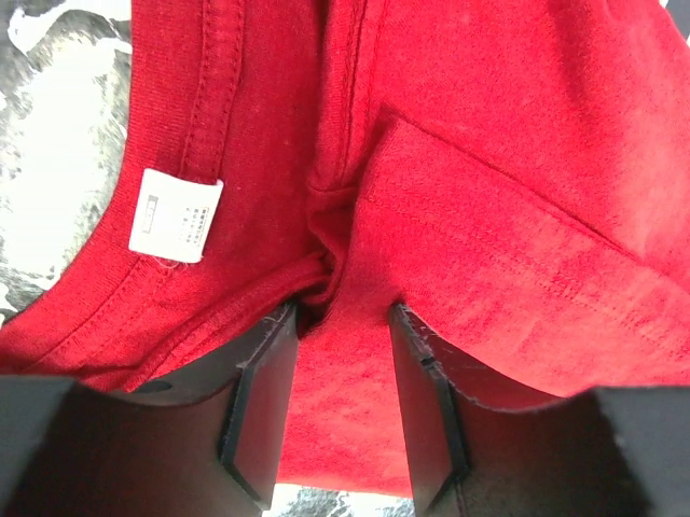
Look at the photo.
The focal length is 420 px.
1. Which side edge, right or left, would the red cloth seen at (492, 180) leave the frame through if it took the shortest horizontal path out?
right
2. In a selfie-style mirrored version of this photo, is the red cloth seen at (492, 180) on the right side?
no
